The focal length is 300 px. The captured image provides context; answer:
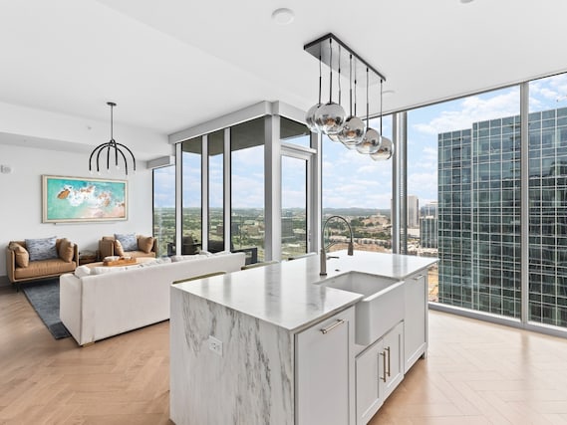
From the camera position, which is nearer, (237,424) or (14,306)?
(237,424)

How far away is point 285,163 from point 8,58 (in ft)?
11.0

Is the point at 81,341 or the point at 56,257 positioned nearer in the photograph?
the point at 81,341

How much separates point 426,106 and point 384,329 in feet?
10.9

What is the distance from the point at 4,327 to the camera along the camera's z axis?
320cm

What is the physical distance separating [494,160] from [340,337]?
3212 millimetres

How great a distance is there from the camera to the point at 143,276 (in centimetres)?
317

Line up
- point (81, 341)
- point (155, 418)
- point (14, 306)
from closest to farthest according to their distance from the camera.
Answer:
point (155, 418) → point (81, 341) → point (14, 306)

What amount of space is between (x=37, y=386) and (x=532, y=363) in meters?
3.96

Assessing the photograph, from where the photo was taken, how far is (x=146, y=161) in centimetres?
688

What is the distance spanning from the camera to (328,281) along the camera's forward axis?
6.89 feet

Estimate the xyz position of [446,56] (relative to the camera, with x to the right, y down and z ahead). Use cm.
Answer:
(145, -139, 273)

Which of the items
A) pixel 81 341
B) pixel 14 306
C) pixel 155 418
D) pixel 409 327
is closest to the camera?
pixel 155 418

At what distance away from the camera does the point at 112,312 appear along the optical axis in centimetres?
296

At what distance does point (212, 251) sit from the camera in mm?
5422

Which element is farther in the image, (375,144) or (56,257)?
(56,257)

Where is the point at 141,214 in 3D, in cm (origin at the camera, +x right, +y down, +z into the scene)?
(-332, 5, 682)

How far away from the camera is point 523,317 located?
3359 mm

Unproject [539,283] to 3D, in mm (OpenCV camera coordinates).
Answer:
(2738, 759, 3332)

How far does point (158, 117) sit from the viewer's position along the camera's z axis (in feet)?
16.3

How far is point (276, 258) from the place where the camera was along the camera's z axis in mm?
4288

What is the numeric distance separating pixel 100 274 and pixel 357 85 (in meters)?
3.36

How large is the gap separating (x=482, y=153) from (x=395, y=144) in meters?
1.05
